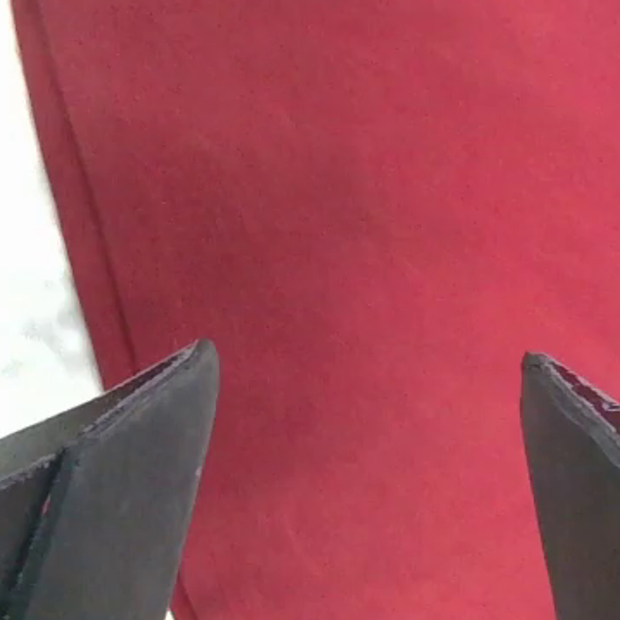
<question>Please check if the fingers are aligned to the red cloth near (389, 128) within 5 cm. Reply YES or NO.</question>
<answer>YES.</answer>
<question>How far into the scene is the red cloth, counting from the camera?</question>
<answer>24.8 cm.</answer>
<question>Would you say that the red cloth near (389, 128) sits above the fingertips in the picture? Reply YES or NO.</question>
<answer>YES.</answer>
